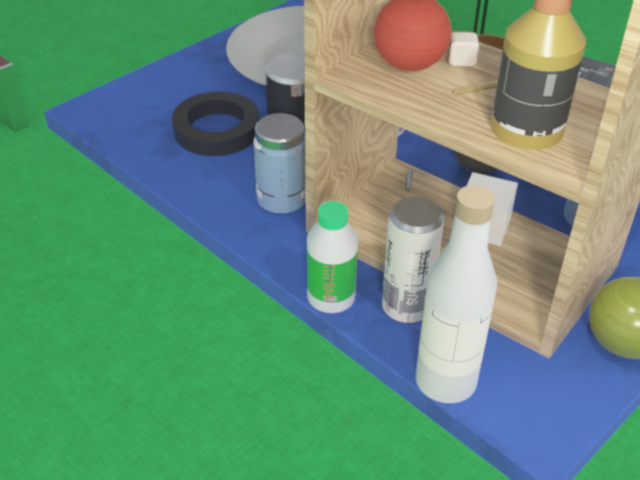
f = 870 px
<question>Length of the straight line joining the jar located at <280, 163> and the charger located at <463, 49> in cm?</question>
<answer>24</answer>
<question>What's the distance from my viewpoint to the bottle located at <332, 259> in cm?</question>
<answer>87</answer>
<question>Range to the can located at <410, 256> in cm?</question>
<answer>84</answer>
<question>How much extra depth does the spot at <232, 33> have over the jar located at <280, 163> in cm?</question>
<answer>33</answer>
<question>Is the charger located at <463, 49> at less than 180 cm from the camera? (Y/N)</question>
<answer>Y.</answer>
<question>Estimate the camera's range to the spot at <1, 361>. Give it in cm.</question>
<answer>205</answer>
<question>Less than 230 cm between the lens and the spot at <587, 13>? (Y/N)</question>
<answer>N.</answer>
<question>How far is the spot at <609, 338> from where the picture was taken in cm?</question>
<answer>84</answer>
